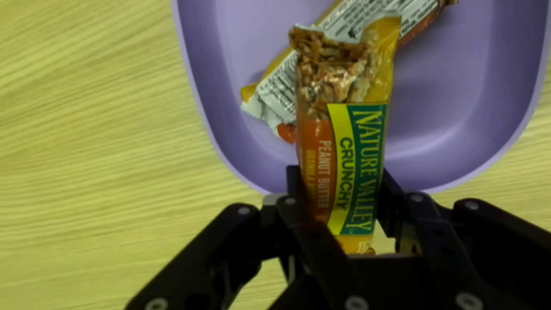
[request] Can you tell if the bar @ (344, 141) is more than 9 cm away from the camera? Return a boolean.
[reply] True
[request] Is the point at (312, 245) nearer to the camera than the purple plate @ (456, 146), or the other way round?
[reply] The point at (312, 245)
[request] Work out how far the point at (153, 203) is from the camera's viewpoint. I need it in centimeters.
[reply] Approx. 26.6 cm
